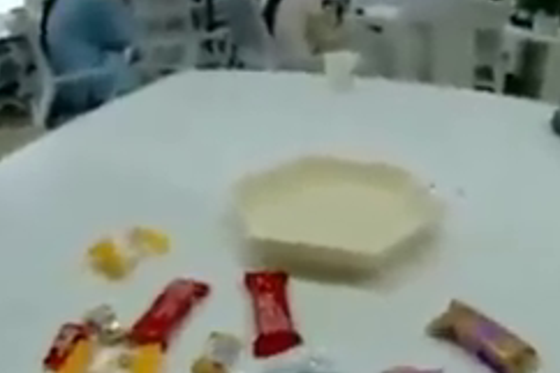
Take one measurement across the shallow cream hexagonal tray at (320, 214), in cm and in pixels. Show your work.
Real size ≈ 20.2 cm
Edges: (236, 210), (437, 219)
Size in the image = √((437 - 236)² + (219 - 210)²) = 201 px
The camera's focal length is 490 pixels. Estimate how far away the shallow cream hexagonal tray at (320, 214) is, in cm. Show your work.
Distance from the camera = focal length × real size / size in the image = 490 × 20.2 / 201 = 49.2 cm
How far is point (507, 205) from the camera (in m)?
0.574
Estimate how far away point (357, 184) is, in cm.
57.2
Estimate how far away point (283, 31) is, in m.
2.280
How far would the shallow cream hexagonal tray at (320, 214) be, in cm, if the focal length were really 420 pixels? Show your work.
Distance from the camera = focal length × real size / size in the image = 420 × 20.2 / 201 = 42.2 cm
